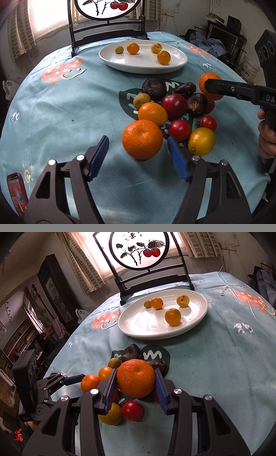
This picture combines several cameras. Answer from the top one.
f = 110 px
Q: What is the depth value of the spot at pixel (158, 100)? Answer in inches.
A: 7.1 inches.
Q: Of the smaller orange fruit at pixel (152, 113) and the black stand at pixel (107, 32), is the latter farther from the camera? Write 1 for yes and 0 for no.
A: 1
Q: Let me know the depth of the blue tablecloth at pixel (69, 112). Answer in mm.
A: Roughly 160 millimeters.
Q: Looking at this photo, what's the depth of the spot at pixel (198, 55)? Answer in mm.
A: The camera is 352 millimeters from the spot at pixel (198, 55).
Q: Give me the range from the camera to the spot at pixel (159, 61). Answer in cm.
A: Somewhere near 26.3 centimeters.
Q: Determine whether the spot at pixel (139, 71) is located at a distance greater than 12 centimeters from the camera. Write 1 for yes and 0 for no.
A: 1
